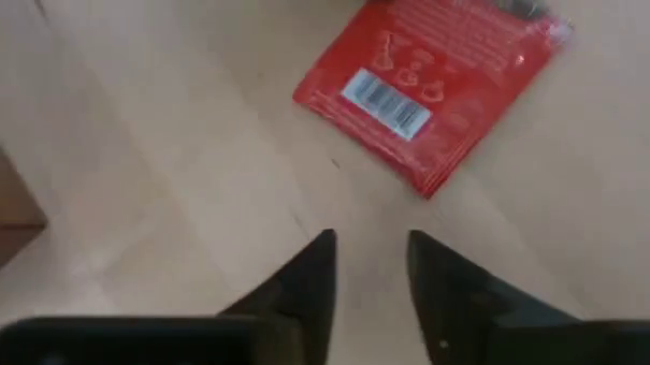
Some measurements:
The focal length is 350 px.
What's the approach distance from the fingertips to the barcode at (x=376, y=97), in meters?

The axial distance from the jaws to the barcode at (x=376, y=97) is 0.029m.

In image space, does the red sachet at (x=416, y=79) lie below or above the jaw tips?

In the picture, the red sachet at (x=416, y=79) is above the jaw tips.

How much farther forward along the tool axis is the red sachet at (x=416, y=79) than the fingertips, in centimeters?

Moving straight along its axis, the tool tip reaches the level of the red sachet at (x=416, y=79) after 3.0cm.

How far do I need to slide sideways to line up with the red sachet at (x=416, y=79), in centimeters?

The lateral move that lines the hand up with the red sachet at (x=416, y=79) is 1.5cm to the right.

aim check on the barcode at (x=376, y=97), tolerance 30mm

no

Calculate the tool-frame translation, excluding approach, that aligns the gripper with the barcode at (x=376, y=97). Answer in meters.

The alignment correction needed for the barcode at (x=376, y=97) in the gripper's own frame is 0.001m to the right and 0.044m up.

